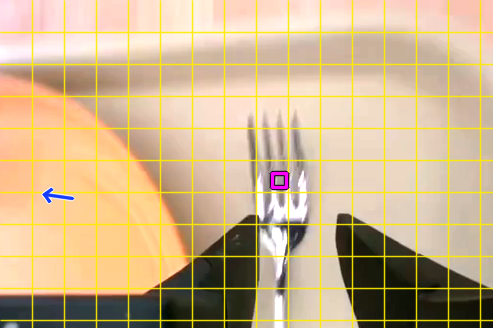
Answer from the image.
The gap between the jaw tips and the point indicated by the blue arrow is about 16 cm.
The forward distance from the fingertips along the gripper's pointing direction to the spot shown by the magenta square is 5 cm.
